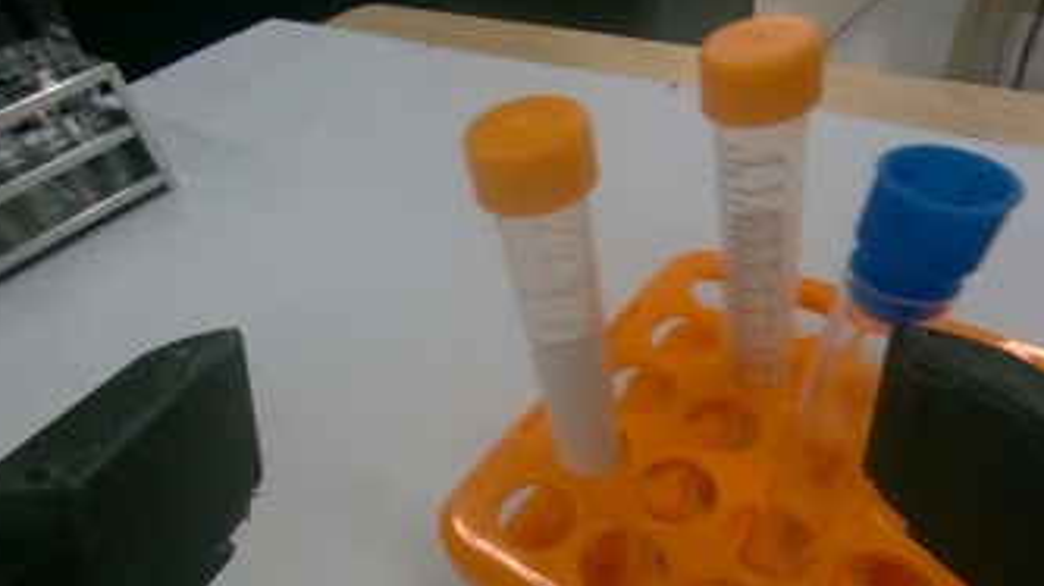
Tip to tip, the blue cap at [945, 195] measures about 0.023 metres.
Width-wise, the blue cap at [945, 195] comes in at 0.015 metres.
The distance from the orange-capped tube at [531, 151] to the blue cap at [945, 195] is 0.055 metres.
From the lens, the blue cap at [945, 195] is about 0.084 metres away.
